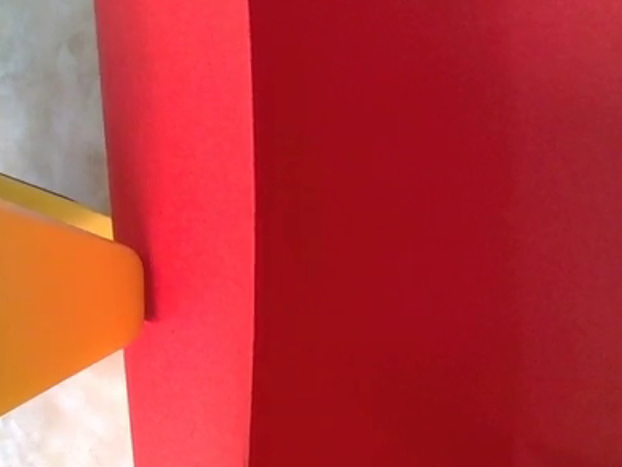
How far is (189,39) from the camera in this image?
5.71 inches

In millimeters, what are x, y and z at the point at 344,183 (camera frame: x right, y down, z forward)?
(6, -9, 120)

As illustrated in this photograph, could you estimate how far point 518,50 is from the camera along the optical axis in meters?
0.10

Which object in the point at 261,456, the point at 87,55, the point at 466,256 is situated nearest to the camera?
the point at 466,256

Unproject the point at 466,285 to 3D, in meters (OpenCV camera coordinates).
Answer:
(0.025, 0.009, 0.106)

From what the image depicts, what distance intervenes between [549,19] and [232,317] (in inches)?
3.24

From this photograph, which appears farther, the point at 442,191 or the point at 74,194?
the point at 74,194

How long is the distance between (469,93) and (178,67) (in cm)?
7.2

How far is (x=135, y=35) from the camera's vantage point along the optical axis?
6.20 inches

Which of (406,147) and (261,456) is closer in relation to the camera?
(406,147)

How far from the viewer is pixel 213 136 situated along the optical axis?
0.14 metres

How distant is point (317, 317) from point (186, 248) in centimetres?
4.0

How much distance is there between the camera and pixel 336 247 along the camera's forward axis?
12.1 cm

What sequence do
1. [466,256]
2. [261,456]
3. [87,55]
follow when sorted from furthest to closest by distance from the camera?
[87,55], [261,456], [466,256]

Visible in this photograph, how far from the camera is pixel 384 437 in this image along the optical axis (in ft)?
0.38

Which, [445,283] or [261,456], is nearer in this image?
[445,283]

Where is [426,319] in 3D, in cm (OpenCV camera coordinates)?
(2.0, 1.5, 11.0)

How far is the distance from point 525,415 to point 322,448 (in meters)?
0.04

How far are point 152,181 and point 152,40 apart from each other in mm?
34

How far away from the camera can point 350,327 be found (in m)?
0.12

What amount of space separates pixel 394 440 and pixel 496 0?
0.08m

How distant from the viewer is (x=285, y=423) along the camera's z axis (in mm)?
129

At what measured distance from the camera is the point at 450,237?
0.11m
